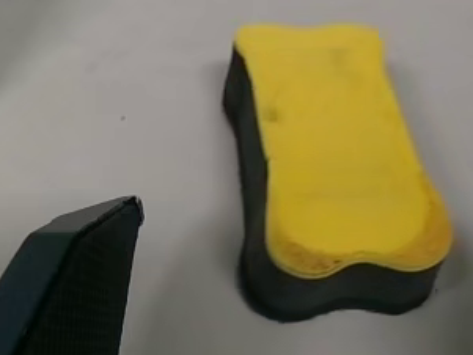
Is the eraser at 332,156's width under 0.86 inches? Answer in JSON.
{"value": false}

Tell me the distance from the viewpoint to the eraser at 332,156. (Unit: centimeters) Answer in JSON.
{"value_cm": 11.7}

